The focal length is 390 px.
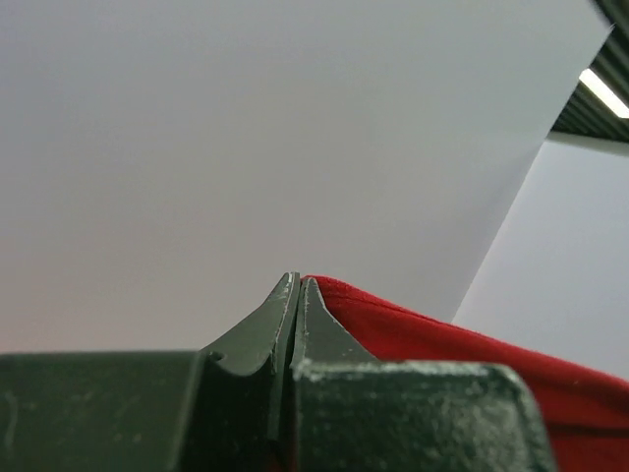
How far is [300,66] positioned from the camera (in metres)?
0.54

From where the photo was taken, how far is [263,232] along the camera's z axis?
0.65m

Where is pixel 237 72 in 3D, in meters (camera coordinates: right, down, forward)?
(-0.098, -0.220, 0.504)

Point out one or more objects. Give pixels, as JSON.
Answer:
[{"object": "red cloth", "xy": [432, 344]}]

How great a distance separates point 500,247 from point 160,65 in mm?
881

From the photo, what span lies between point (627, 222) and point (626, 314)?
0.18 meters

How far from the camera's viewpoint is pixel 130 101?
0.46 metres

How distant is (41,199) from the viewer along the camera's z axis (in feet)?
1.55

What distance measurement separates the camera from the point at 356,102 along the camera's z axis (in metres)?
0.61

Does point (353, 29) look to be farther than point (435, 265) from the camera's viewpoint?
No

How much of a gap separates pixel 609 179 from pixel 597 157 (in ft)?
0.20

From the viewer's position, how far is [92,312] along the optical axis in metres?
0.57

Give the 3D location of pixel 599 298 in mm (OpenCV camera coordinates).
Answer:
(588, 119, 784)

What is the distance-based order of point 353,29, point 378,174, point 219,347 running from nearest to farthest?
point 219,347 → point 353,29 → point 378,174

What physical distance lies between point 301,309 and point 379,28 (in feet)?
1.93

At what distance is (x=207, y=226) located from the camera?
593 millimetres

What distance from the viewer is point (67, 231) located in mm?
504
